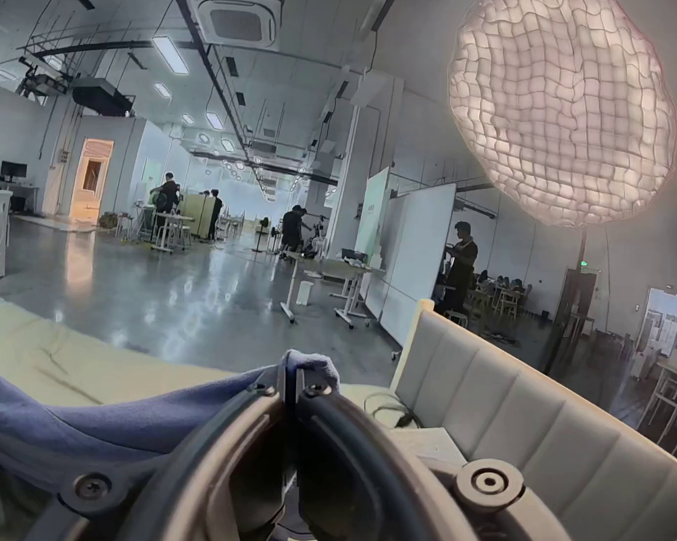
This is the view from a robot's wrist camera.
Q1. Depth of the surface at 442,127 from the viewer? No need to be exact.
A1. 6.5 m

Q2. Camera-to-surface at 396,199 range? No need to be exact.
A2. 4.1 m

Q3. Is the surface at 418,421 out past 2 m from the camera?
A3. no

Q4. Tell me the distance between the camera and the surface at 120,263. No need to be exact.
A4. 3.2 m

